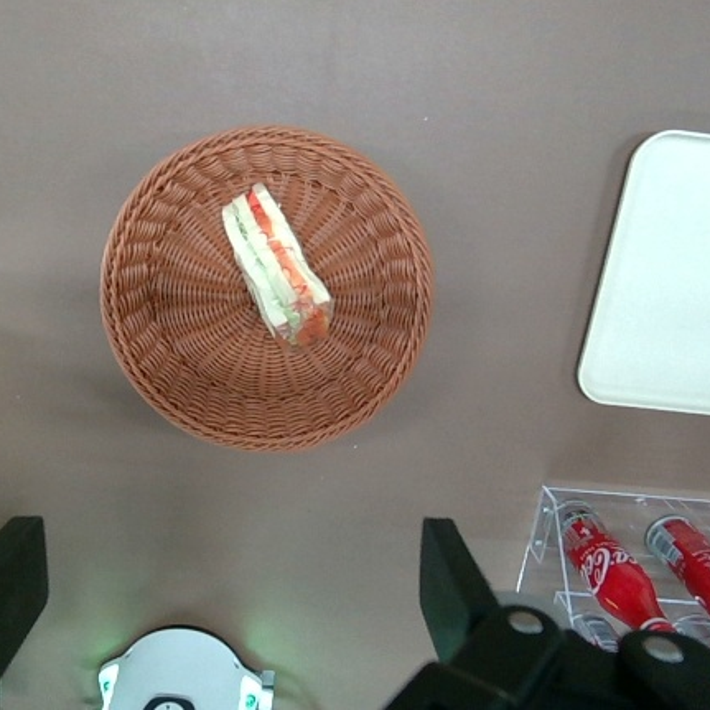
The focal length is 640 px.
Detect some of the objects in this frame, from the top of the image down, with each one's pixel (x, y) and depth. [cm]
wrapped sandwich: [294, 303]; 49.1 cm
brown wicker basket: [182, 323]; 61.5 cm
red soda bottle: [615, 579]; 57.3 cm

